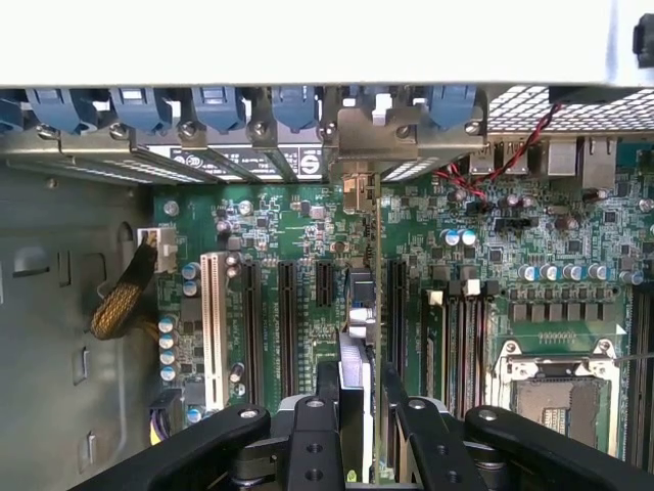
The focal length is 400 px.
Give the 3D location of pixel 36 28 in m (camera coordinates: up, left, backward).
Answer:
(0.039, 0.051, -0.071)

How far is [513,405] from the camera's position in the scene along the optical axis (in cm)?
23.4

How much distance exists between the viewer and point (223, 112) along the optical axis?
10.2cm

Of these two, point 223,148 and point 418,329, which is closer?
point 223,148

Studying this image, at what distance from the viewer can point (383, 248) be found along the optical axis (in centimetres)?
22.8

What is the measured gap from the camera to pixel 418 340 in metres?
0.23

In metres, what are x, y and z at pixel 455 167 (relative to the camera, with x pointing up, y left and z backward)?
(0.045, -0.069, -0.216)

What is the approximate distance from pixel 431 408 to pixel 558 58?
0.08 m

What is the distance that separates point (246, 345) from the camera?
0.23 meters

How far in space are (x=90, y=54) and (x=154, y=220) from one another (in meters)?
0.16

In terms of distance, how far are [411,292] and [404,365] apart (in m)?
0.04

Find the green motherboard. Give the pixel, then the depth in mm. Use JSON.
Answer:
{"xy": [492, 266], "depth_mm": 229}

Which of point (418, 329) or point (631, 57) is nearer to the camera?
point (631, 57)

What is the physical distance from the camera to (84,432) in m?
0.17

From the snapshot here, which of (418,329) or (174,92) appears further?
(418,329)

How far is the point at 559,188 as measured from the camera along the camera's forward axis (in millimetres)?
221

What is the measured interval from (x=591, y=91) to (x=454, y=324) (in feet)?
0.53

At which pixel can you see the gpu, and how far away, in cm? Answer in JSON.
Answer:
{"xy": [360, 307], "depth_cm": 14.5}

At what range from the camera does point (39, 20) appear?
0.07 metres
